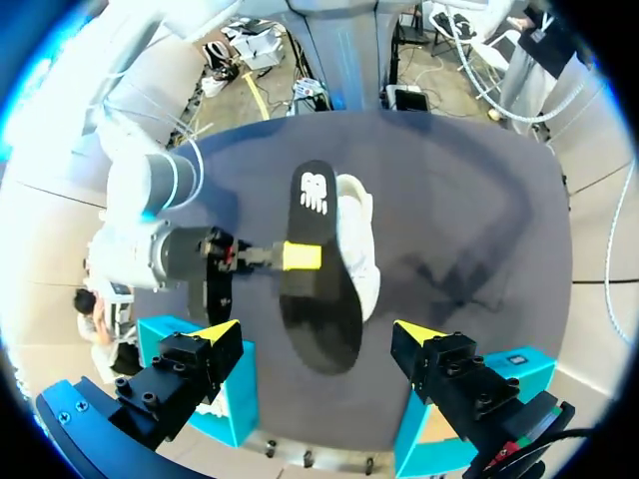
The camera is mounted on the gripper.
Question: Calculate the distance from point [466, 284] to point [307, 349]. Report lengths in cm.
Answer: They're about 39.3 cm apart.

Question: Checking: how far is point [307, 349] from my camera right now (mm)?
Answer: 214 mm from the camera.

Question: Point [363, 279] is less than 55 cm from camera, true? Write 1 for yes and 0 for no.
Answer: 1

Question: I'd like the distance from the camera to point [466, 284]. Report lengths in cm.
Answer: About 38.9 cm.

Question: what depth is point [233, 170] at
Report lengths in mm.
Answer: I'd estimate 565 mm.

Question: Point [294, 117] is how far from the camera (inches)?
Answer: Looks like 21.3 in.

